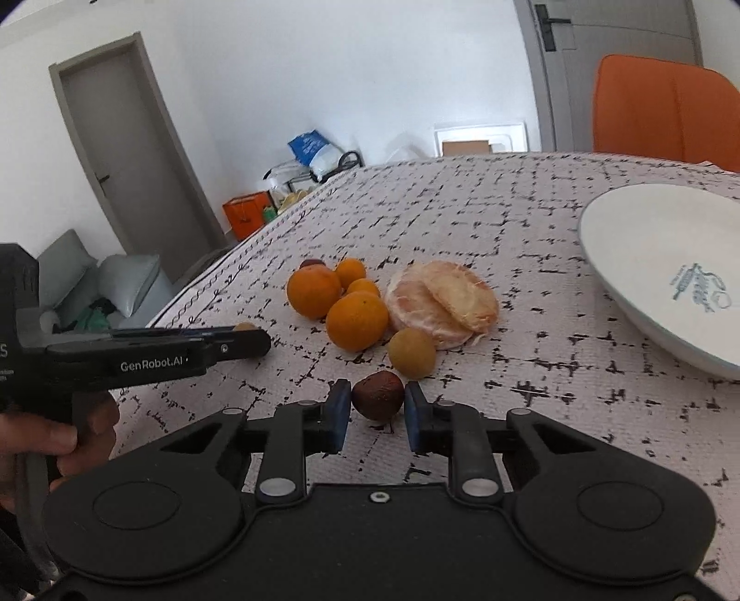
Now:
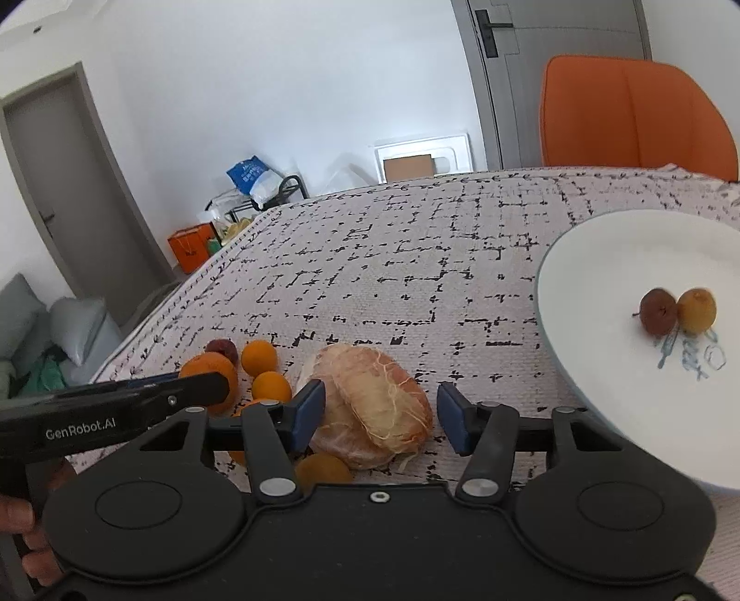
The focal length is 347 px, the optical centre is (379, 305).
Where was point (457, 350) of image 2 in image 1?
[516, 274]
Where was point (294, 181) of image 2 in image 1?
[353, 157]
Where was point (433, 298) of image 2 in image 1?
[497, 238]
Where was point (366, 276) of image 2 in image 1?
[441, 220]
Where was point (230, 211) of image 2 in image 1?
[288, 182]
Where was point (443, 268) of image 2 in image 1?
[505, 218]
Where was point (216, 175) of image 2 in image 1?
[276, 147]
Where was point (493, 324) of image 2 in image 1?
[544, 258]
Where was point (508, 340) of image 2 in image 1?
[556, 269]
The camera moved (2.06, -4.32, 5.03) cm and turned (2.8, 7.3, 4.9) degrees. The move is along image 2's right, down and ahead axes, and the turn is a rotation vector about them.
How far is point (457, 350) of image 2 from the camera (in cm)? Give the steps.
Same point in image 1: (516, 274)
Lens distortion: too large to triangulate
Depth ≈ 19.2 cm
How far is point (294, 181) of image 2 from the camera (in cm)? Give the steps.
Same point in image 1: (353, 157)
Lens distortion: too large to triangulate
Depth ≈ 181.4 cm
